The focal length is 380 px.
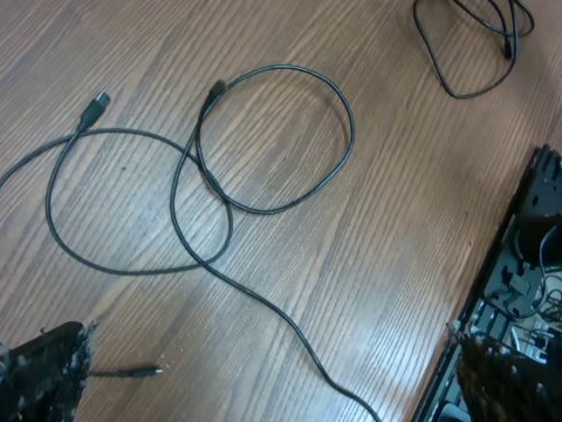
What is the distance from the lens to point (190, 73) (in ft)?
1.444

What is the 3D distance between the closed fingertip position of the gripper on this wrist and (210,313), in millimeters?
329

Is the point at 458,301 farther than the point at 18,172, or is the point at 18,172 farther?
the point at 458,301

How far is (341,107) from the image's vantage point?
0.483 metres

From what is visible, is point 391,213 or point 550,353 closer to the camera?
point 391,213

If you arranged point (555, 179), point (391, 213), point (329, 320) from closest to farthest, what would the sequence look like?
point (329, 320) < point (391, 213) < point (555, 179)

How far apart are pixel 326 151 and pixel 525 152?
0.308 m

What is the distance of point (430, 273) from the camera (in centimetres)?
48.1

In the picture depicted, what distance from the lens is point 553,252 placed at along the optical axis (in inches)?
16.84

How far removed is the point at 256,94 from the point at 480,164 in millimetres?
321

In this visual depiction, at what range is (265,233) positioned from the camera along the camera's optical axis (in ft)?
1.426

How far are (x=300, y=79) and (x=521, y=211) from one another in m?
0.335

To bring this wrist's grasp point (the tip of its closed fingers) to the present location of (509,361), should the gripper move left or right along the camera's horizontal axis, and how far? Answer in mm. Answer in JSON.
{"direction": "right", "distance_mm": 47}

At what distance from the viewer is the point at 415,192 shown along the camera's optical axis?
49.3cm

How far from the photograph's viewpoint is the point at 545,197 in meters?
0.512

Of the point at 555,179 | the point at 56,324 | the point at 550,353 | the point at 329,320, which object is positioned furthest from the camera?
the point at 550,353

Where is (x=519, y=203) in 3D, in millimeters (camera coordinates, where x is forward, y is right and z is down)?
(510, 320, -10)

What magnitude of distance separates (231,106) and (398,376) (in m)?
0.376

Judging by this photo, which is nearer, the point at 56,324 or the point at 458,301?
the point at 56,324

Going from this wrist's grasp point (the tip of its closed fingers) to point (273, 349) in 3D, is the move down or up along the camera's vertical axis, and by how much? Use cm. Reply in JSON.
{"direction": "down", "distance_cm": 11.9}

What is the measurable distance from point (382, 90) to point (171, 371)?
0.422 m

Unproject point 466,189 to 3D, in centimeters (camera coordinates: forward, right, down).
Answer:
(51.3, 25.0, -2.9)

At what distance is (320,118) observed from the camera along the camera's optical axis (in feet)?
1.554

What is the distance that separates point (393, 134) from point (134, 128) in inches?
12.56

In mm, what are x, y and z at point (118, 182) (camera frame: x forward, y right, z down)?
(403, -172, -30)

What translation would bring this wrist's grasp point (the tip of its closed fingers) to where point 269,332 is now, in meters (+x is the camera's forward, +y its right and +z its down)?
(0.325, -0.011, 0.100)

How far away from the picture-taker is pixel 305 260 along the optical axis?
17.42 inches
